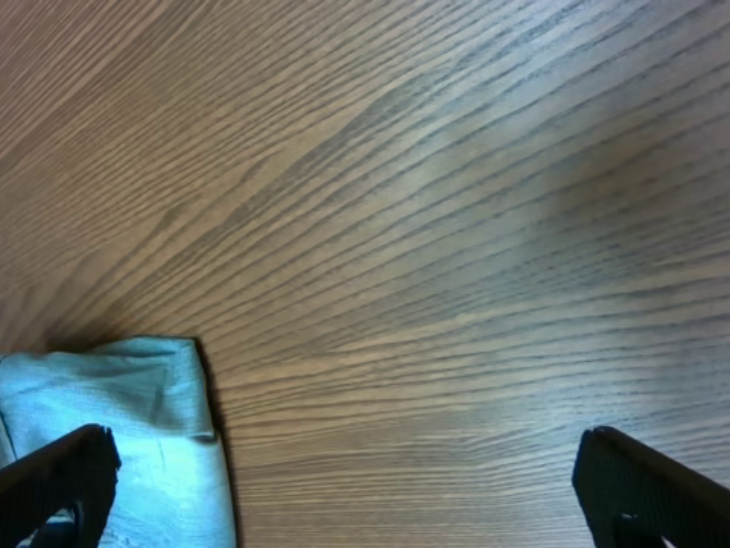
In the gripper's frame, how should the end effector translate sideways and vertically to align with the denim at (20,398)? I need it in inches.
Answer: Move 9 in left and 6 in down.
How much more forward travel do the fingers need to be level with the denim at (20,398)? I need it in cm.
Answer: Around 20 cm forward.
